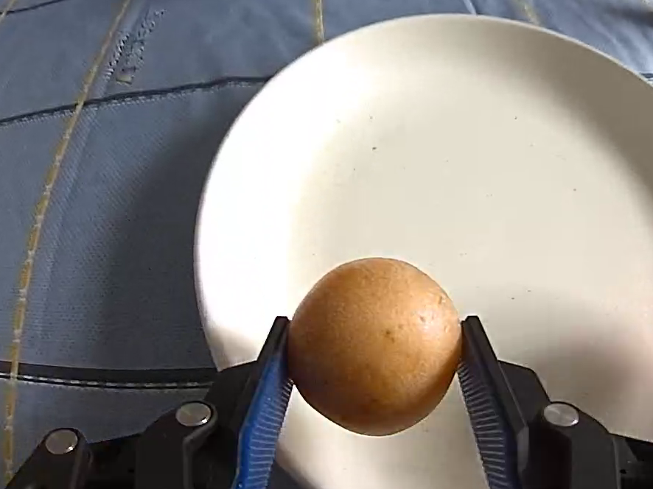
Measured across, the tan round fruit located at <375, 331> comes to 0.041 m.
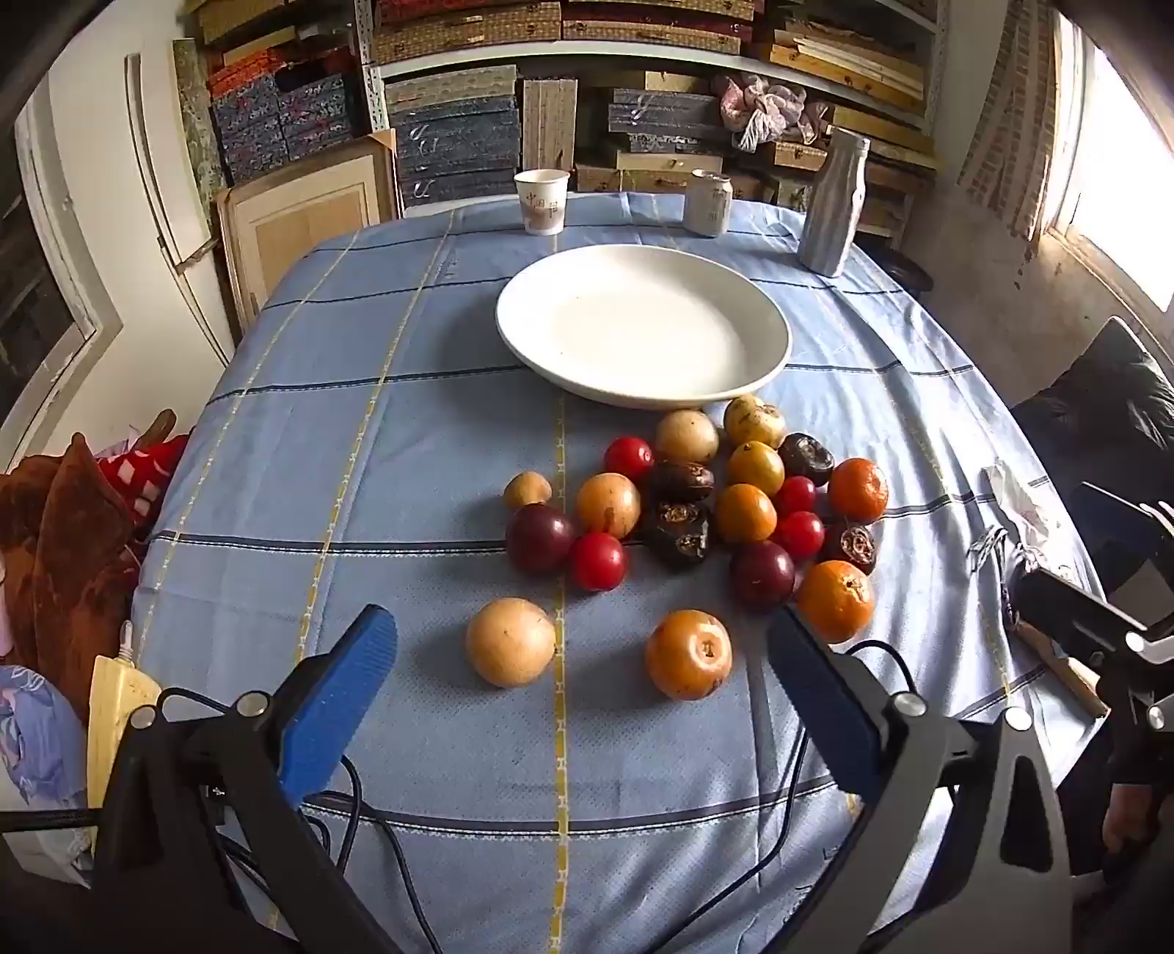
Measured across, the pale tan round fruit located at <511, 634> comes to 0.043 m.
